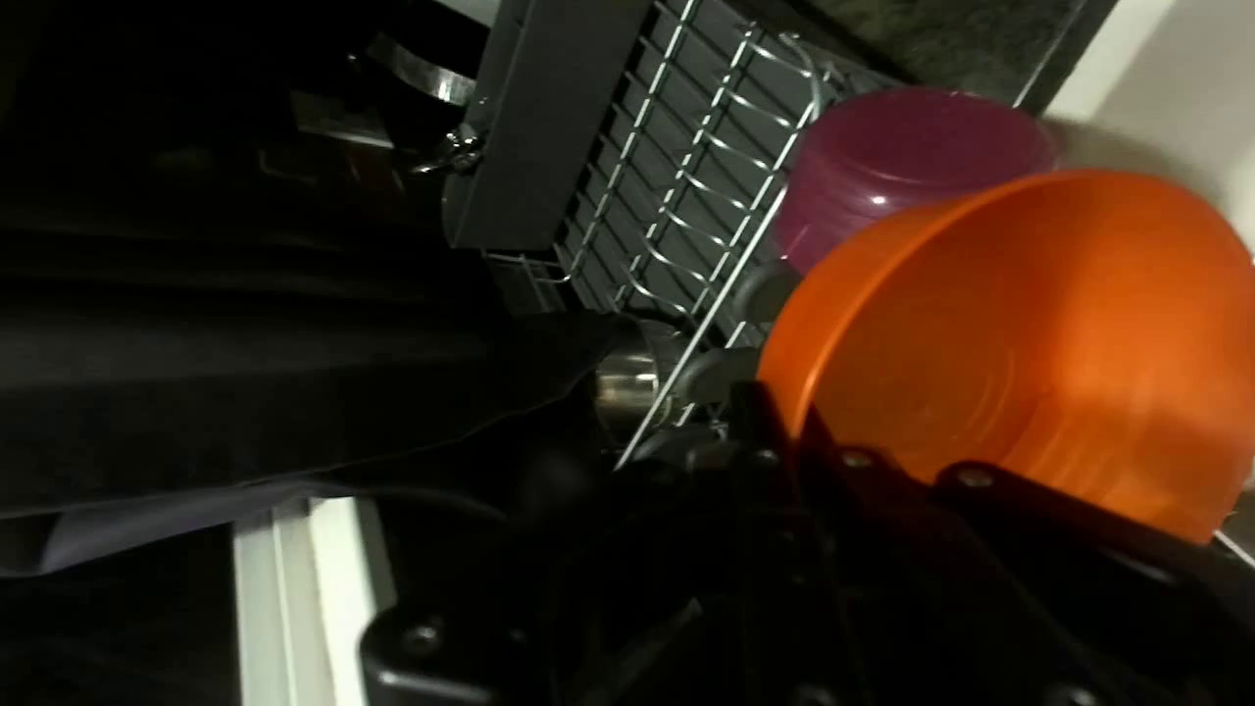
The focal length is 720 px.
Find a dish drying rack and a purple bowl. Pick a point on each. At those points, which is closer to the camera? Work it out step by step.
Dish drying rack: pixel (729, 84), depth: about 53.3 cm
Purple bowl: pixel (913, 145), depth: about 29.0 cm
Depths: 29.0 < 53.3
Closer to the camera: purple bowl
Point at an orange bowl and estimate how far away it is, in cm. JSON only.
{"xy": [1017, 331], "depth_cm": 20.3}
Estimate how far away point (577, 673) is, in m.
0.102
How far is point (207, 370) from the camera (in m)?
0.459
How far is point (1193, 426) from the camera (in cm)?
18.0
